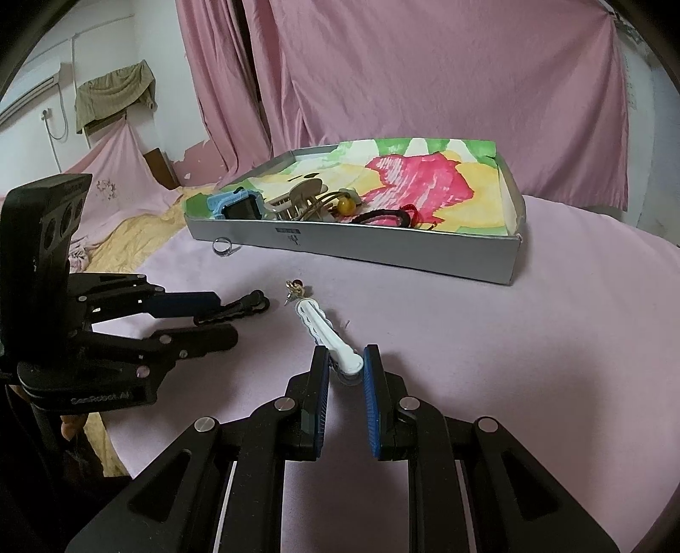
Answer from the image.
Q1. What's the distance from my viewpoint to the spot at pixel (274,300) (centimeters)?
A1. 17.9

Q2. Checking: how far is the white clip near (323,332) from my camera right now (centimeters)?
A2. 13.4

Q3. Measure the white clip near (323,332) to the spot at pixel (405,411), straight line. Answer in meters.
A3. 0.070

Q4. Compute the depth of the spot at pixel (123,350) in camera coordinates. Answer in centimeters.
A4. 9.2

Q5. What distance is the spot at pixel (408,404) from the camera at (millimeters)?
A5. 75

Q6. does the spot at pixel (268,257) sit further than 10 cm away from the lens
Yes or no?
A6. yes

